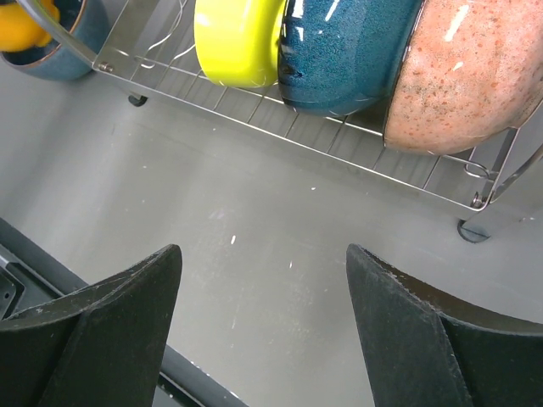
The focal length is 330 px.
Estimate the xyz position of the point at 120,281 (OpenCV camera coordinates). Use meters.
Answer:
(-0.045, 0.022, 0.099)

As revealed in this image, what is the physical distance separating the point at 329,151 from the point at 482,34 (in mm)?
176

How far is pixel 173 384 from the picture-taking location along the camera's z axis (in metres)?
0.304

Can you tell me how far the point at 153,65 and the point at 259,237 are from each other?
0.853 ft

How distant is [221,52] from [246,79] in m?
0.029

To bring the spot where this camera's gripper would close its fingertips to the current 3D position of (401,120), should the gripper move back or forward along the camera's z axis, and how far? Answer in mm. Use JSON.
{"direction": "forward", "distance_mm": 20}

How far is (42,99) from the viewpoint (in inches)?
18.06

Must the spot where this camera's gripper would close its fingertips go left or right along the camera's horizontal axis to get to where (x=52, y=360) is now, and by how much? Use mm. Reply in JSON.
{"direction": "left", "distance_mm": 36}

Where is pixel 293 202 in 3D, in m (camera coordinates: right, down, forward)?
(0.021, -0.004, 0.308)

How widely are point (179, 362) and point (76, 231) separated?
19.8cm

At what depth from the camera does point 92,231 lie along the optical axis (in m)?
0.375

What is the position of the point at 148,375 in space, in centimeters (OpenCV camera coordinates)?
(-4.0, 5.5, 10.7)

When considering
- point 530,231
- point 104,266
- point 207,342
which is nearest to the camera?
point 530,231

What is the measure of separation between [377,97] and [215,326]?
0.765ft

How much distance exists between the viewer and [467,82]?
145 millimetres

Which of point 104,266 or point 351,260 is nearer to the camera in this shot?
point 351,260

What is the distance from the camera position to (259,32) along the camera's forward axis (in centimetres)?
22.4

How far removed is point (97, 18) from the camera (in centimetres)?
38.5

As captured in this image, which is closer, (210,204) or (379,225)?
(379,225)

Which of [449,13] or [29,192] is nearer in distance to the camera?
[449,13]

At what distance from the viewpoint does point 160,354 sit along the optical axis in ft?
0.394

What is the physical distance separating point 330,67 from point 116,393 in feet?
0.586

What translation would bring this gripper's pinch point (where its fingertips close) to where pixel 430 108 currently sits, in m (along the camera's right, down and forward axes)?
(0.079, -0.067, 0.008)

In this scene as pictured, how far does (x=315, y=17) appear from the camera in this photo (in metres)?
0.173

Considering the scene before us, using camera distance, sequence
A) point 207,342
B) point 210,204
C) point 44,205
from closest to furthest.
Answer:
1. point 207,342
2. point 210,204
3. point 44,205

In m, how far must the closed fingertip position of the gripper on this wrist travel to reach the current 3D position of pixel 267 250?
0.157

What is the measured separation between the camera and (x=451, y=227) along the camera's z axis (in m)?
0.262
